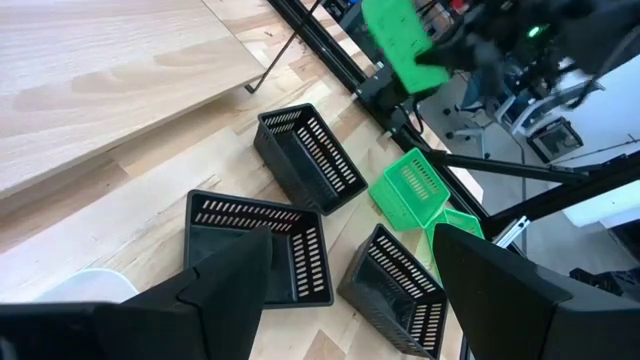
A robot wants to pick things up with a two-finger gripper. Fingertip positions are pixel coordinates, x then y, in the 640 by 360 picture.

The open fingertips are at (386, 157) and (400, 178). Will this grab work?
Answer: Yes

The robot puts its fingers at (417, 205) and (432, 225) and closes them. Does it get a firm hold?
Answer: Yes

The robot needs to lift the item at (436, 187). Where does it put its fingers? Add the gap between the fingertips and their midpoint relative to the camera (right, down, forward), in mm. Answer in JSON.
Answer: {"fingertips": [[415, 203], [433, 227]], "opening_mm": 57, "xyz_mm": [190, 60, 607]}

